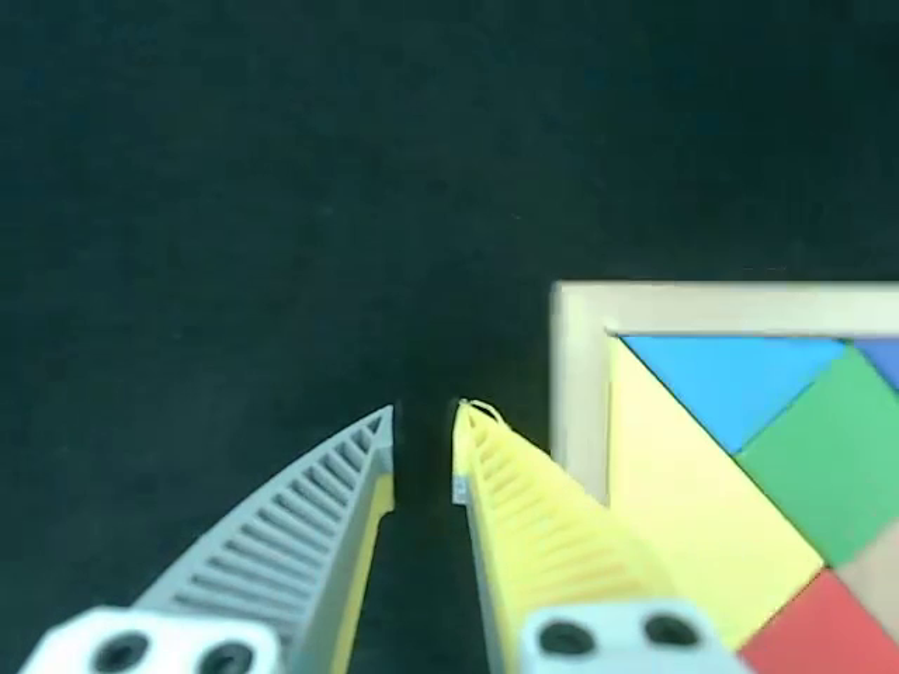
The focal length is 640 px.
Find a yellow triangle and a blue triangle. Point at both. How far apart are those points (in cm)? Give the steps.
Yellow triangle: pixel (735, 558), depth: about 15.0 cm
Blue triangle: pixel (735, 382), depth: about 15.0 cm
Offset in the image plane: about 4.1 cm
Depth offset = 15.0 - 15.0 = 0.0 cm
Straight-line distance = sqrt(offset in the image plane^2 + depth offset^2) = sqrt(4.1^2 + 0.0^2) = 4.1 cm
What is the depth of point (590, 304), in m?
0.148
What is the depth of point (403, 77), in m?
0.142
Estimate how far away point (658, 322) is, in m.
0.148
